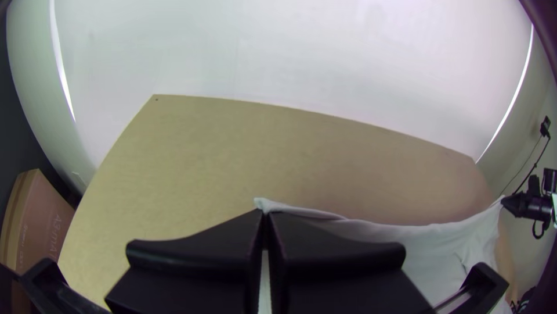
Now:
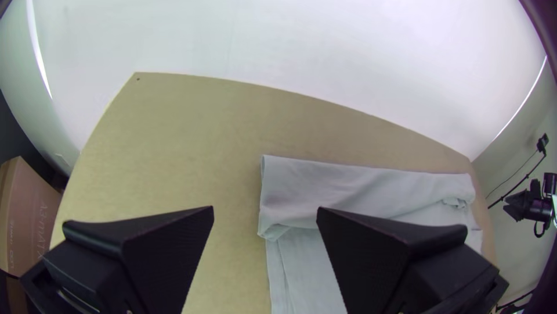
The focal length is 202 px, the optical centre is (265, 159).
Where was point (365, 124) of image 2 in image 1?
[363, 132]
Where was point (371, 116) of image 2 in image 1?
[368, 125]
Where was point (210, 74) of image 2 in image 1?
[221, 96]
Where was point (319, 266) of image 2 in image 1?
hidden
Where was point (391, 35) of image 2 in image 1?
[376, 47]
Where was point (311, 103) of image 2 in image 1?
[311, 117]
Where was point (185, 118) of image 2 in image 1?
[200, 130]
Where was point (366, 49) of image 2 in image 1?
[354, 63]
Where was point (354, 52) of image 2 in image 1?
[344, 67]
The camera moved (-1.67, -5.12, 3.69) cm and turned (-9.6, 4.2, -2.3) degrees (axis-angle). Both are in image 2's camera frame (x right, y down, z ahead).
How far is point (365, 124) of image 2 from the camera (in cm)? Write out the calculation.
Match in image 1: (363, 132)
Lens distortion: too large to triangulate
Depth by eye: about 39.7 cm
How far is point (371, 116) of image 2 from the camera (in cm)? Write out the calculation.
Match in image 1: (368, 125)
Lens distortion: too large to triangulate
Depth by eye: about 42.5 cm
